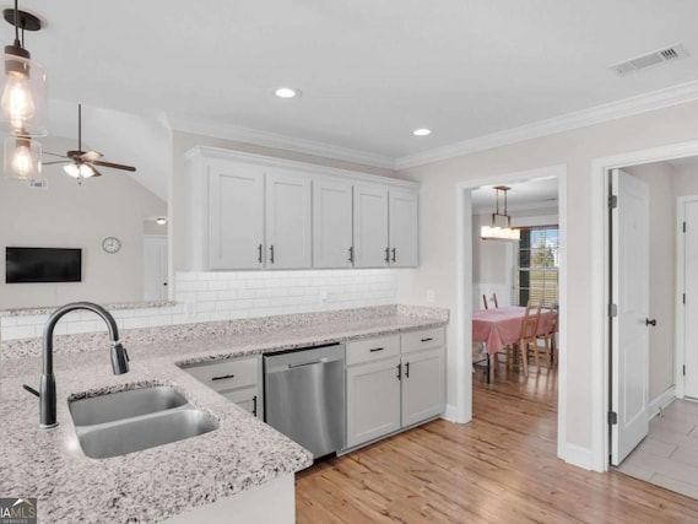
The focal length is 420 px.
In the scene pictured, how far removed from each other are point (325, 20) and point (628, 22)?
134 cm

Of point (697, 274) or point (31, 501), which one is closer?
point (31, 501)

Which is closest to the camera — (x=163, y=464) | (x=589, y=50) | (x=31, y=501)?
(x=31, y=501)

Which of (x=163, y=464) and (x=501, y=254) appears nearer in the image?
(x=163, y=464)

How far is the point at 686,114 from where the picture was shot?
260 centimetres

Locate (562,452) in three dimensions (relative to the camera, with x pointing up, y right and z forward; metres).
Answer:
(-1.42, 1.59, 3.16)

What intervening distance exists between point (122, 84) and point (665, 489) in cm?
421

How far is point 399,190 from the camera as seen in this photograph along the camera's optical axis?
163 inches

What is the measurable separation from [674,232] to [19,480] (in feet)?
18.1

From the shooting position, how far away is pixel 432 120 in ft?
10.5

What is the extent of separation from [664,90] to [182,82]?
2.92 meters

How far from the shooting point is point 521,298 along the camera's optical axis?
780cm

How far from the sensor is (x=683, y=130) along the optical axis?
2.61m

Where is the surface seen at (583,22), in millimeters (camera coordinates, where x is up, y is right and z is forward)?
(1065, 1043, 1885)

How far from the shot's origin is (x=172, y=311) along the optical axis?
3125 millimetres

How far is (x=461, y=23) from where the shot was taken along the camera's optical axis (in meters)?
1.89

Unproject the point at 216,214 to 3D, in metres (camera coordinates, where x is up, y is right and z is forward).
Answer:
(0.34, -0.94, 3.02)

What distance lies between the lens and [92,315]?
9.16 ft

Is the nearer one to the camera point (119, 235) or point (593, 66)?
point (593, 66)

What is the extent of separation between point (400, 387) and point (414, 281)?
1.16 meters

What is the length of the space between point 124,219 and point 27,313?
580 centimetres

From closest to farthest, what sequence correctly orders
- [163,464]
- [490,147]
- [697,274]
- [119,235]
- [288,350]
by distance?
[163,464] < [288,350] < [490,147] < [697,274] < [119,235]

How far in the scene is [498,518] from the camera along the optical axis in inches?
96.3
